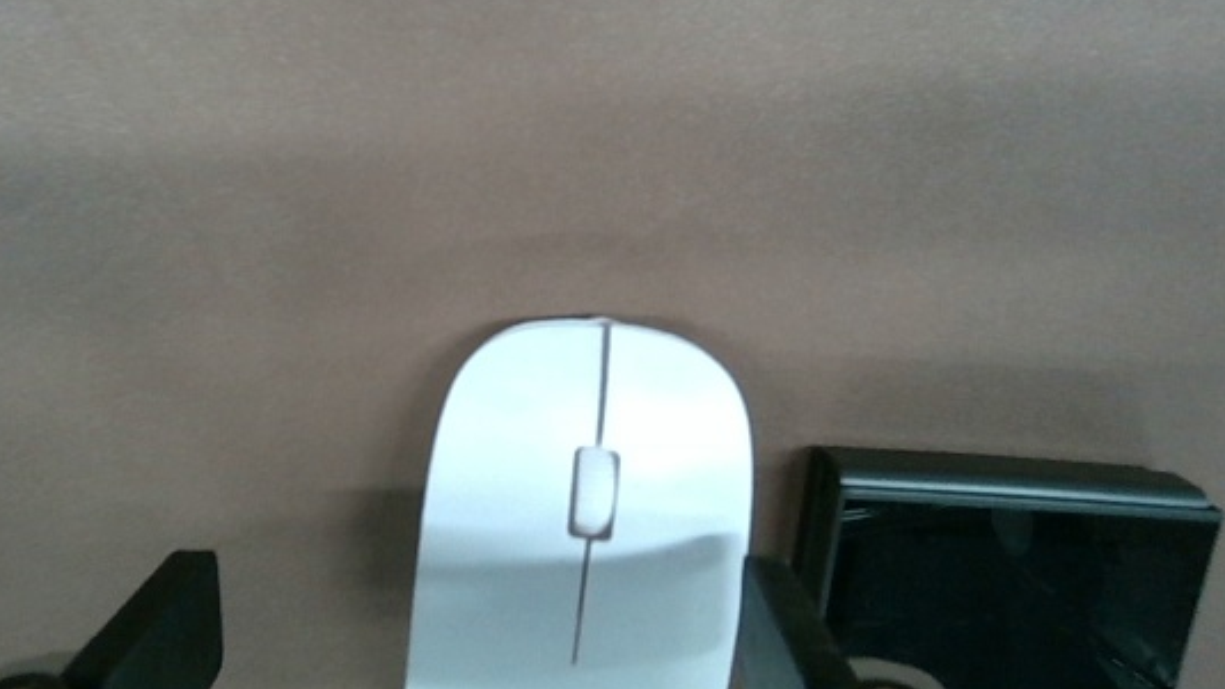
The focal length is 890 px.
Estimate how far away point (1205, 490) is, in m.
0.17
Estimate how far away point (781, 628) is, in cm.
12.8
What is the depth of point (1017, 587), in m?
0.16
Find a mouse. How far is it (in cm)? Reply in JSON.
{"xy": [587, 502], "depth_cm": 14.9}
